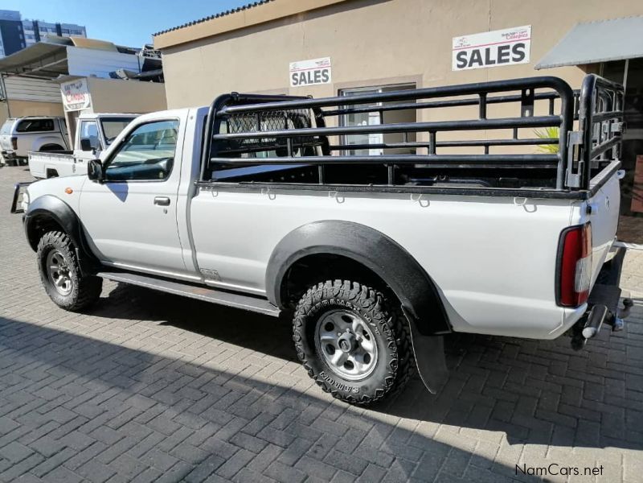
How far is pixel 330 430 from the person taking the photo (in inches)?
118

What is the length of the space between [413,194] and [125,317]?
3291 millimetres

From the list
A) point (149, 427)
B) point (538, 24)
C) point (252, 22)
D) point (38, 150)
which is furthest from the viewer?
point (38, 150)

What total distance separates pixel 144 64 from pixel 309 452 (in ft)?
86.1

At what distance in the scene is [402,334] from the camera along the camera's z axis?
2.96 m

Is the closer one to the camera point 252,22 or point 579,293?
point 579,293

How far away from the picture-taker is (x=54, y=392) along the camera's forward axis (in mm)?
3521

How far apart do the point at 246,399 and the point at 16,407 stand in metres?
1.50

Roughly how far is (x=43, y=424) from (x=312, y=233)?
79.8 inches

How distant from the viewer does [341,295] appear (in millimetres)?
3049

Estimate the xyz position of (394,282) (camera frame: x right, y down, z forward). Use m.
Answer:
(0.40, 0.23, 2.80)

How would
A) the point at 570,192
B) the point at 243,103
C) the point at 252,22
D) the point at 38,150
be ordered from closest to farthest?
the point at 570,192 < the point at 243,103 < the point at 252,22 < the point at 38,150

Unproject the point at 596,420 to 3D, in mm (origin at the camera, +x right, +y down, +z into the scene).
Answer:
(1587, 1031, 2961)

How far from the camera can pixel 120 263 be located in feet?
14.8

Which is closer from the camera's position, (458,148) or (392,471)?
(392,471)

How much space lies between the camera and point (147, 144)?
14.1 ft

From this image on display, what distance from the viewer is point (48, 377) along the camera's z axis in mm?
3719

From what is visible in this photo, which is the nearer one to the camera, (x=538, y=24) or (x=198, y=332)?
(x=198, y=332)

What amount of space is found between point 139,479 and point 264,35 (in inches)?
392

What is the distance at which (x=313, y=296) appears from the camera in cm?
318

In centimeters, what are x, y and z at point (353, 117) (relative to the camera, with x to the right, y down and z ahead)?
(65, -251, 1045)

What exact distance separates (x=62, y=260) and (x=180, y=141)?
1.98 m

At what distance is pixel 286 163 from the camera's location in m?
3.35
